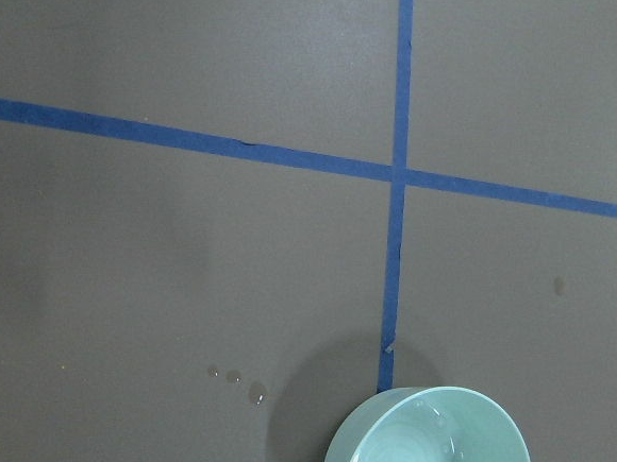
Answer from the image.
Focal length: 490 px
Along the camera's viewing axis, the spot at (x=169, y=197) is 10.1 inches out.
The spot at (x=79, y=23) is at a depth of 9.6 inches.
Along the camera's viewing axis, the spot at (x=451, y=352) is 12.2 inches out.
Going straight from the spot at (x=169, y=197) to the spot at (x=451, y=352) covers 7.7 inches.
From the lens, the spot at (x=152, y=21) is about 10.1 inches away.
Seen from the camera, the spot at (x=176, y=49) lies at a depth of 10.2 inches.
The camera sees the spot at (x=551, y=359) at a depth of 13.3 inches.
